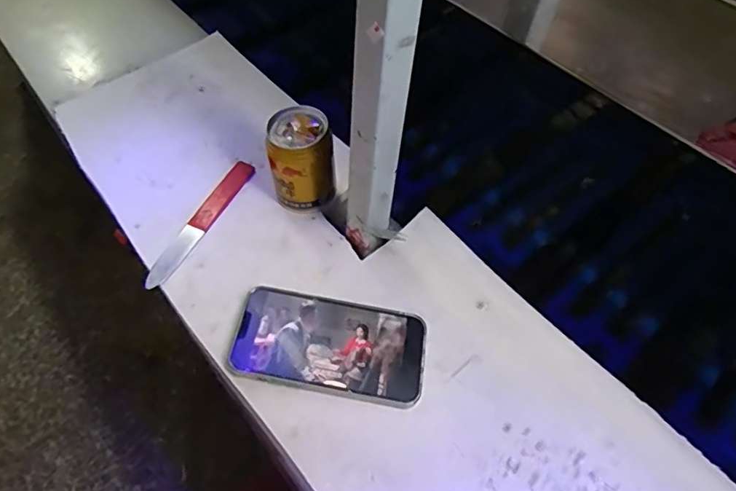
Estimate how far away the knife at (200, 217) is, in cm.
55.6
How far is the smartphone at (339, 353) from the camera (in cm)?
47.0
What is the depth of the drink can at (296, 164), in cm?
54.6
